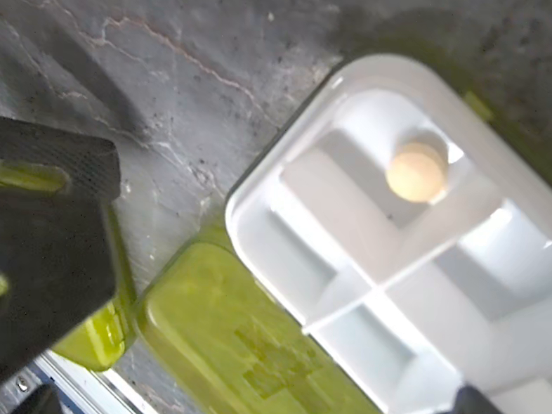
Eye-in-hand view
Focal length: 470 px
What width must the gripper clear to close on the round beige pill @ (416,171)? 1.2 centimeters wide.
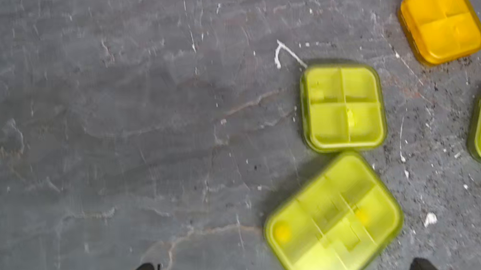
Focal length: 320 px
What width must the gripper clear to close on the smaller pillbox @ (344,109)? 6.8 centimeters wide.
